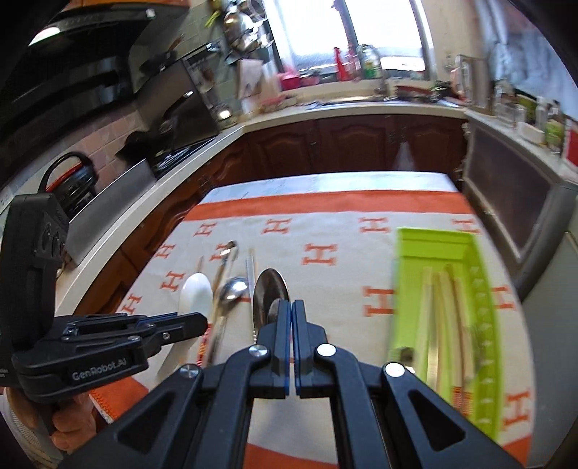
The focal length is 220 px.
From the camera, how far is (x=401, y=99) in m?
0.844

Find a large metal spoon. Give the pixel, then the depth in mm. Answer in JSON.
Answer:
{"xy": [269, 289], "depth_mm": 147}

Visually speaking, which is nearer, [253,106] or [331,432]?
[331,432]

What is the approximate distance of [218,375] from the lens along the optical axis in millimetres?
68

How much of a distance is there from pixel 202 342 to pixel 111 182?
0.998m

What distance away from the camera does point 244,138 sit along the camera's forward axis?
0.953m

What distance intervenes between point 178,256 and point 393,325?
40.0 cm

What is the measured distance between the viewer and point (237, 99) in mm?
966

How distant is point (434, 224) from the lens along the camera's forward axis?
311mm

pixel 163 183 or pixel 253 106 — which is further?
pixel 253 106

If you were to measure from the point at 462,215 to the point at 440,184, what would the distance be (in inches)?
5.09

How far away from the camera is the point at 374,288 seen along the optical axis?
260 mm

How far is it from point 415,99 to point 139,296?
4.346ft

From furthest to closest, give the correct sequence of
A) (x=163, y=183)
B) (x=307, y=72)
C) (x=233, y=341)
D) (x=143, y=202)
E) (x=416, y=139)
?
(x=307, y=72)
(x=416, y=139)
(x=163, y=183)
(x=143, y=202)
(x=233, y=341)

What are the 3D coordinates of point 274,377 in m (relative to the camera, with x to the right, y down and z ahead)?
(-0.005, 0.046, 0.068)

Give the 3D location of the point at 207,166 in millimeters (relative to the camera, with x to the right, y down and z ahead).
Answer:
(-302, -300, 732)

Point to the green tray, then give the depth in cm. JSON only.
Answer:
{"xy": [433, 238], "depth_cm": 24.7}

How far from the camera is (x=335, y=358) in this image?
0.073m

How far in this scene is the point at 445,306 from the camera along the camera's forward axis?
20.8 centimetres
